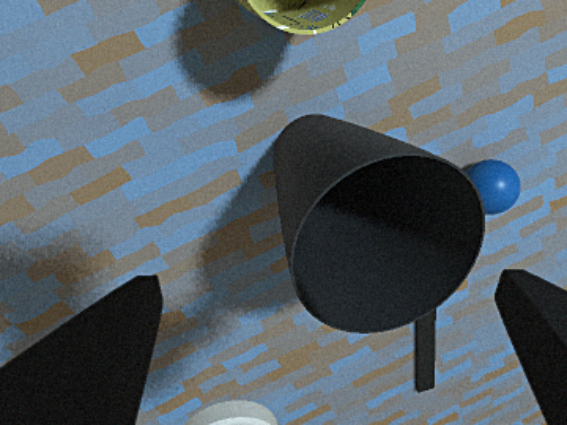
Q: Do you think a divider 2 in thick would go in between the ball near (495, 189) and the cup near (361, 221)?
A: yes
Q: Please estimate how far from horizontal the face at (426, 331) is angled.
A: 3 deg
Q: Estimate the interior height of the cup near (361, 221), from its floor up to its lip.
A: 5 in
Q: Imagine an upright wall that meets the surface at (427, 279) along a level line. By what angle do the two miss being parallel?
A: 6 deg
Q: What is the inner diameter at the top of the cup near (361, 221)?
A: 3 in
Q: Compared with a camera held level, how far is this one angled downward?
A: 60 deg
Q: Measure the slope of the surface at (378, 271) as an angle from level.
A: 82 deg
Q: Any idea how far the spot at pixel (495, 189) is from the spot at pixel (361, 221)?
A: 4 in
